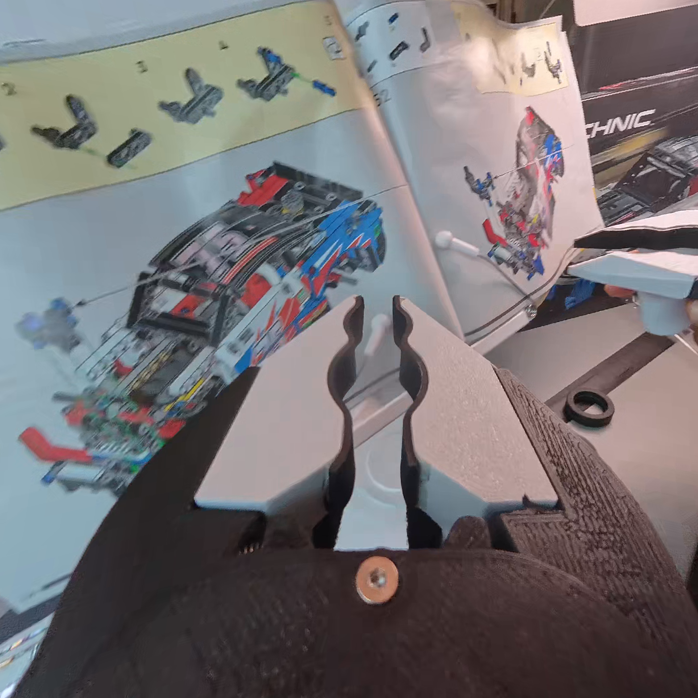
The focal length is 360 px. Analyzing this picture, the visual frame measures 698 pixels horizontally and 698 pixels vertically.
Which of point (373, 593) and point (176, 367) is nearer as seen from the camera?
point (373, 593)

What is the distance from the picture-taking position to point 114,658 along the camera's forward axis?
4.8 cm

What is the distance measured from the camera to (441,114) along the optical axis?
19.6 centimetres

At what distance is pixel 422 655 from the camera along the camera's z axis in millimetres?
44

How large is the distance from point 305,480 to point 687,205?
547 mm

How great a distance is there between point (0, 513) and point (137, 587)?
0.14m

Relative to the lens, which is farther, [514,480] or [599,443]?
[599,443]

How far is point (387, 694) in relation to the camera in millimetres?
42

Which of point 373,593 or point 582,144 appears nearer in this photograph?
point 373,593

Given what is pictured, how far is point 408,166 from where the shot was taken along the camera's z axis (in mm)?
196

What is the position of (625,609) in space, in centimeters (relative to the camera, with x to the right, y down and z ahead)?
(3.9, 3.7, 4.9)

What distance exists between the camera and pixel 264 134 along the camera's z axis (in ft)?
0.54

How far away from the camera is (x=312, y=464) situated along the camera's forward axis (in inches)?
2.84

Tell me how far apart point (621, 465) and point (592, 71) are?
36.7cm

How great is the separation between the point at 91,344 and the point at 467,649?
0.546ft

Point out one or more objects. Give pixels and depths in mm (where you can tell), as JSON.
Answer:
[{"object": "black tyre ring", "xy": [589, 409]}, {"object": "open instruction booklet", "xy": [229, 230], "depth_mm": 168}]

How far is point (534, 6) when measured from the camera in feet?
0.92

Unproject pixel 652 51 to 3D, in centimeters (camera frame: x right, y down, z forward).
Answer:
(28.6, -27.9, 29.9)
